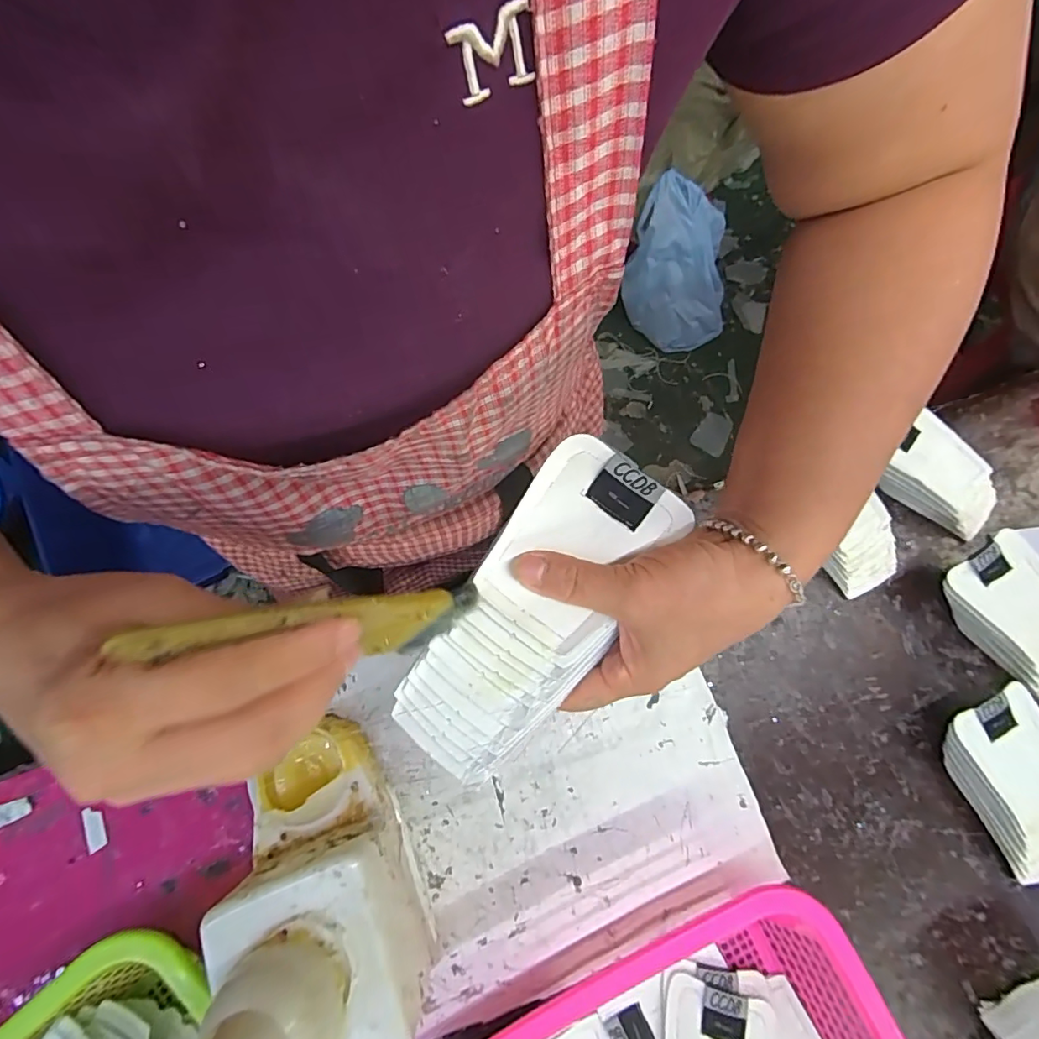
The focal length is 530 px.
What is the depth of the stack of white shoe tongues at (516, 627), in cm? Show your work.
Opposite edges: (636, 467), (435, 763)
Physical size ≈ 18.3 cm
Size in the image = √((636 − 435)² + (763 − 467)²) = 358 px
Depth = focal length × physical size ÷ size in the image = 530 × 18.3 ÷ 358 = 27.1 cm
